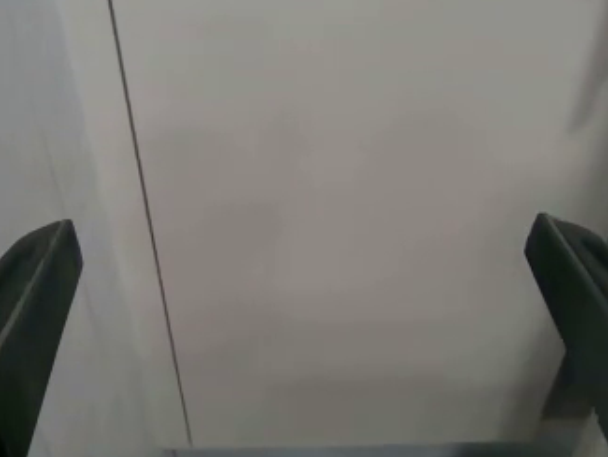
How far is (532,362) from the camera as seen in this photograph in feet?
2.070

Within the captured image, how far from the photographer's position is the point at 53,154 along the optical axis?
0.361m

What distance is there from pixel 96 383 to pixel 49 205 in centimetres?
15.7

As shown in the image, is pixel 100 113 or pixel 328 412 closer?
pixel 100 113

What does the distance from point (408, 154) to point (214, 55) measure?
0.164 m

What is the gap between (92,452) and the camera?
0.428m

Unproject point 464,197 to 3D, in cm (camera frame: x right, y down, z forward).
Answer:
(12.9, -2.4, 50.3)

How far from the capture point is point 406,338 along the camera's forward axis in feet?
1.939

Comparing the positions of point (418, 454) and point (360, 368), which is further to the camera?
point (418, 454)

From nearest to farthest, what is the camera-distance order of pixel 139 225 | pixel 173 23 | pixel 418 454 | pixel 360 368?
1. pixel 173 23
2. pixel 139 225
3. pixel 360 368
4. pixel 418 454

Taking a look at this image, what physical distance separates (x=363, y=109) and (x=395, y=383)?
12.22 inches

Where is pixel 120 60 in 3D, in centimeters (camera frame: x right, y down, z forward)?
(-12.3, -11.1, 40.4)

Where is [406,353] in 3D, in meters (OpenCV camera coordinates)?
(0.101, 0.123, 0.604)

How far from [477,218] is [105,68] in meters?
0.313

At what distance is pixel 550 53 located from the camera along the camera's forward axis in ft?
1.440

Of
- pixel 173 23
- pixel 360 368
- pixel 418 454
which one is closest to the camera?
pixel 173 23

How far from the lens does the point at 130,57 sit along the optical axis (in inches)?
15.78

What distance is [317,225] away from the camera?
0.502m

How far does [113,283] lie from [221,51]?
20.7 cm

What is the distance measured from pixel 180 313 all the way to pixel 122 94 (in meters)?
0.212

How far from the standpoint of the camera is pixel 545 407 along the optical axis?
2.245ft

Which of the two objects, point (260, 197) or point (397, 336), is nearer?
point (260, 197)

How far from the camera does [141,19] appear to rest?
388mm
